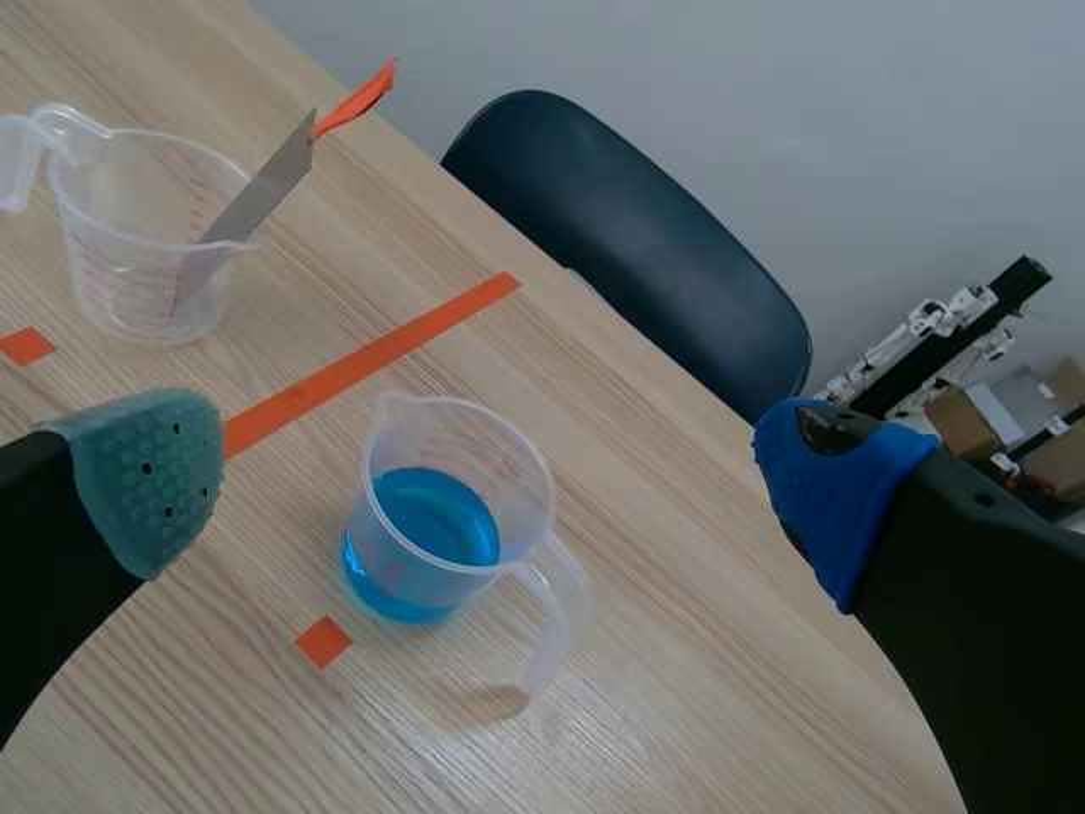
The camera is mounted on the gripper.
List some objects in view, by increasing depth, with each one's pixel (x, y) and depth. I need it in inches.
1. clear plastic measuring cup: [453, 499]; 14.2 in
2. clear plastic measuring cup: [133, 204]; 14.3 in
3. dark blue chair: [560, 175]; 26.8 in
4. cardboard box: [963, 431]; 76.4 in

